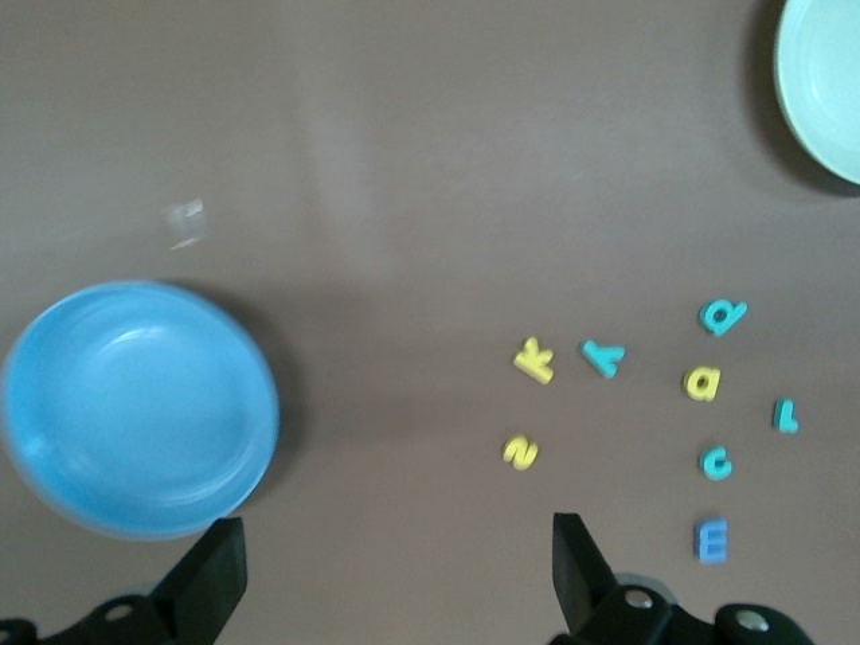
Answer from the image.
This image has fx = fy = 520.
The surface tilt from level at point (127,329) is 10°.
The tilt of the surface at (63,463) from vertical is 57°.
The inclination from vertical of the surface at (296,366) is 90°.
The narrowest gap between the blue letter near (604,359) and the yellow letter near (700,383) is 5.5 centimetres.
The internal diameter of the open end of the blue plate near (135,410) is 18.1 centimetres.
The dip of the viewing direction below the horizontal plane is 80°.
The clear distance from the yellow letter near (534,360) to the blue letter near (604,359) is 2.3 centimetres.
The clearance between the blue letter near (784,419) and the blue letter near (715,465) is 4.4 centimetres.
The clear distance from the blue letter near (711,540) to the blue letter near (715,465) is 3.6 centimetres.
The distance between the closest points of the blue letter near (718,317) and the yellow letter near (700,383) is 2.5 centimetres.
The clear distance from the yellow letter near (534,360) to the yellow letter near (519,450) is 4.7 centimetres.
